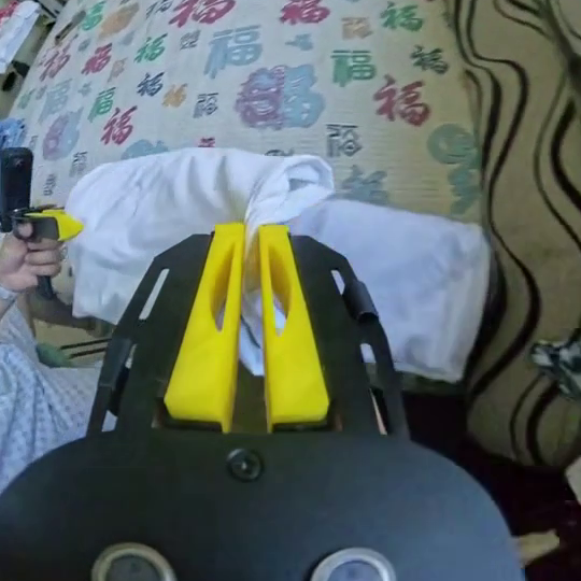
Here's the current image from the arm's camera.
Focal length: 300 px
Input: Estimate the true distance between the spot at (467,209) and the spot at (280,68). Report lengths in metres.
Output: 0.420m
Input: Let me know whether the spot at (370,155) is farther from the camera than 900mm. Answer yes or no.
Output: No
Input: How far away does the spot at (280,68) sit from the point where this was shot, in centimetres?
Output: 46.6cm
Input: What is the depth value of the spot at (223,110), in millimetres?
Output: 485mm
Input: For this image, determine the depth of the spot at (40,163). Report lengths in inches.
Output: 23.2in
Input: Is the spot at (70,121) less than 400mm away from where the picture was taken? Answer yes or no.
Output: No
